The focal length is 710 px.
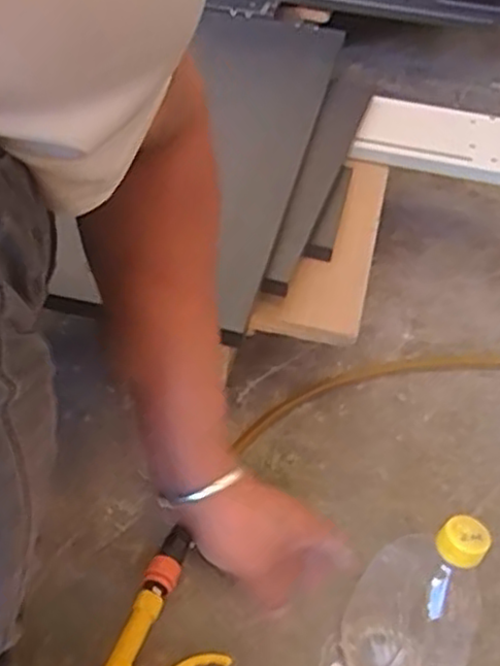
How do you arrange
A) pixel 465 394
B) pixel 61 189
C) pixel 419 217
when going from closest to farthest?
pixel 61 189 < pixel 465 394 < pixel 419 217

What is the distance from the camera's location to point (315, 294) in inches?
29.76

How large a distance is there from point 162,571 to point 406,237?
698 mm

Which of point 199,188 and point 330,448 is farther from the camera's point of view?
point 330,448

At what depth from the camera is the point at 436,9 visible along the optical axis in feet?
5.012

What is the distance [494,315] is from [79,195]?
80.9 centimetres

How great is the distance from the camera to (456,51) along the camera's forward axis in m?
1.677

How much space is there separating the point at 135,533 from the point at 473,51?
1.427 m

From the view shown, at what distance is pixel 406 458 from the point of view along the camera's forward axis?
763mm

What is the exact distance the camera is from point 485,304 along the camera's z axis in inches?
39.86

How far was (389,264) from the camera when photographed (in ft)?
3.409

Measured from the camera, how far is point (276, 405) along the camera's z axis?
0.810 m

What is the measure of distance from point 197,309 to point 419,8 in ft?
4.249

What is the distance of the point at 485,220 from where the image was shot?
117.5 centimetres

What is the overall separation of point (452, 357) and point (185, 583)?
0.472 metres

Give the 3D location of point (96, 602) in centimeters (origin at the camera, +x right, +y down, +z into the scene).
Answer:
(-13.3, 23.4, 58.8)

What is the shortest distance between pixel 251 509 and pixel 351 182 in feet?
1.937

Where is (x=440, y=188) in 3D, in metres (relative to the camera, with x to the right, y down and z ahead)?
(0.311, -0.233, 1.218)

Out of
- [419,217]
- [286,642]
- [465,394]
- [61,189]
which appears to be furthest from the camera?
[419,217]

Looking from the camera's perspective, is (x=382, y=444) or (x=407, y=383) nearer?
(x=382, y=444)

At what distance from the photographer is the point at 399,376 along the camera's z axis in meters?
0.863

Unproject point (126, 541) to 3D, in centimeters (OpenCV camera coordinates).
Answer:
(-11.4, 19.2, 63.2)

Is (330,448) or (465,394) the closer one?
(330,448)
